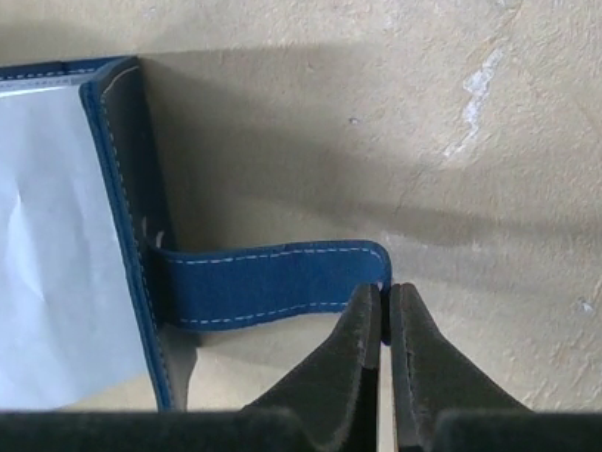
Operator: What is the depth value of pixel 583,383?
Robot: It's about 16.8 cm away.
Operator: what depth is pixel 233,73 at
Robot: 19.0 cm from the camera.
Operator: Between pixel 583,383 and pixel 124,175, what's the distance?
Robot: Around 13.4 cm.
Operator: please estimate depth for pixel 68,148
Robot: It's 16.0 cm away.
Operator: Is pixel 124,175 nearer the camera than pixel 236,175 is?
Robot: yep
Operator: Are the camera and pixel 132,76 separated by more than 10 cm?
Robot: yep
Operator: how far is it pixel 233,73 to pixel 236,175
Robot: It's about 3.1 cm.
